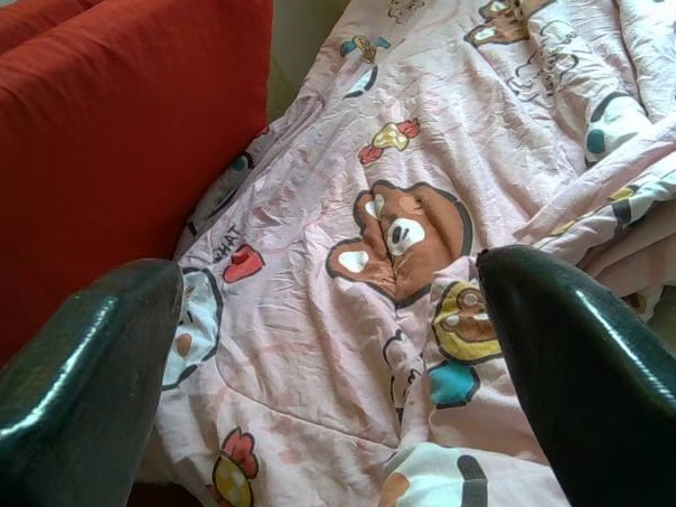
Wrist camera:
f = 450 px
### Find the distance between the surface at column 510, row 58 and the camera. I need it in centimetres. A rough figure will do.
69cm.

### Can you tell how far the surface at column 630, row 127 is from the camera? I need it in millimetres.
442mm.

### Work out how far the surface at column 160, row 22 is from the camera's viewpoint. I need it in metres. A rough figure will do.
0.58m.

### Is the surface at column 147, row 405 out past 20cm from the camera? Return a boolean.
False

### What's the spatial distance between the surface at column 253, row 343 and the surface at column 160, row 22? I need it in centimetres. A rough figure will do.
44cm.

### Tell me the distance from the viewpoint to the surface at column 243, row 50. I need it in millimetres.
732mm.

